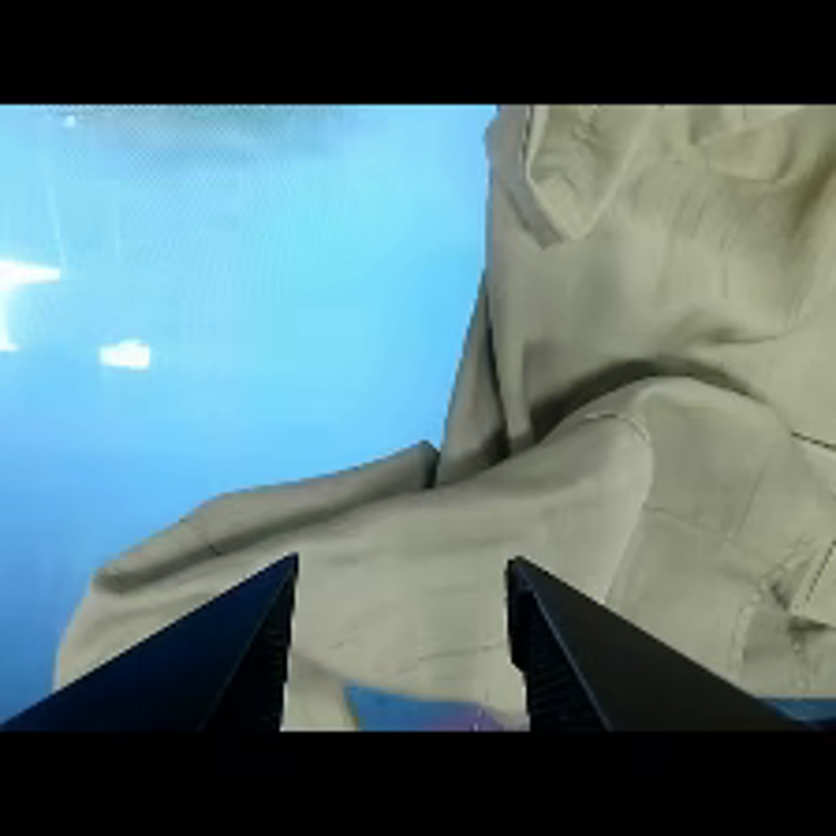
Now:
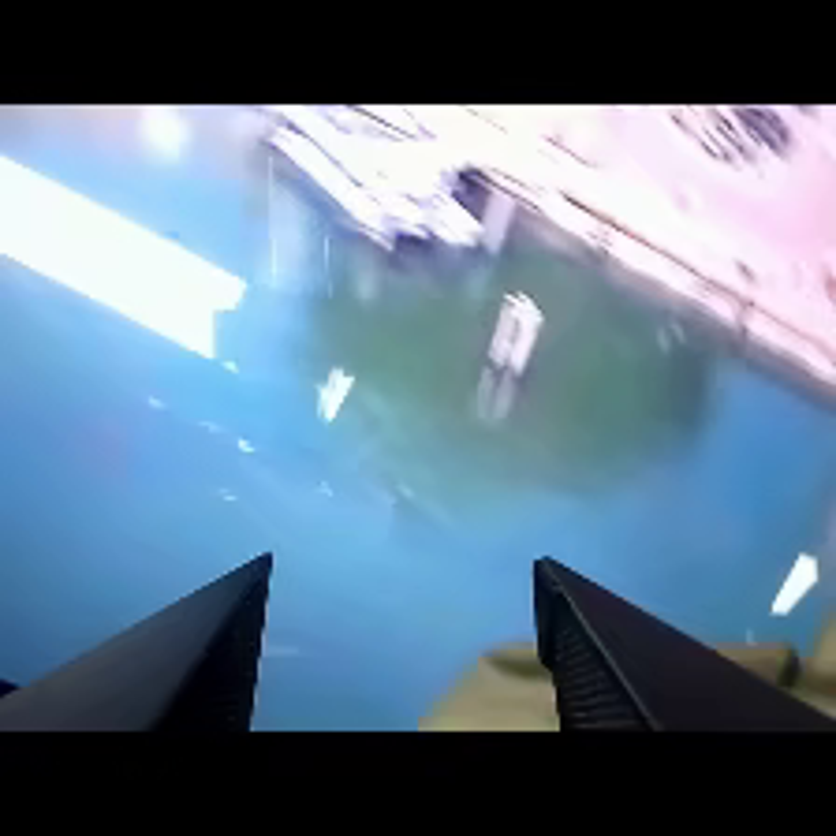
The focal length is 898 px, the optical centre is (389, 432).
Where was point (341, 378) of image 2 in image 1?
out of view
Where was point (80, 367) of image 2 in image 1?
out of view
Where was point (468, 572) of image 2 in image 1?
[70, 503]
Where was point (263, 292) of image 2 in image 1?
out of view
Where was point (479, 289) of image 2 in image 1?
out of view
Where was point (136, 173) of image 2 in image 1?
out of view
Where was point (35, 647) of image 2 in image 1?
out of view
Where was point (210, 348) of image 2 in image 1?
out of view
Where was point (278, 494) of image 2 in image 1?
out of view
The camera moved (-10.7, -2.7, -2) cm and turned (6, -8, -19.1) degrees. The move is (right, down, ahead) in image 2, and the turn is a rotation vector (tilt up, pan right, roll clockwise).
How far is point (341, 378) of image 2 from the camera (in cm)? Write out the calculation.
Match in image 1: out of view, so can't triangulate
Depth by eye ~ 32.5 cm
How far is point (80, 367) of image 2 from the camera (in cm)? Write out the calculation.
Match in image 1: out of view, so can't triangulate
Depth by eye ~ 31.5 cm
